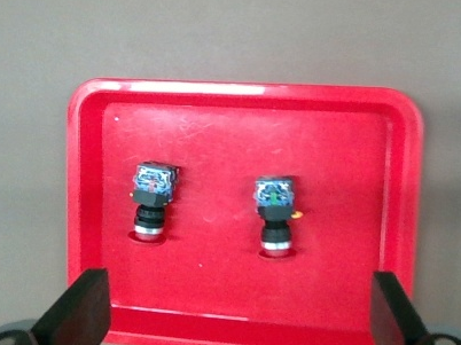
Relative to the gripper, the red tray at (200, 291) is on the left.
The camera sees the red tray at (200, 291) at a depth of 456 mm.
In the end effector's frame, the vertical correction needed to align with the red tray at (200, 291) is 130 mm down.
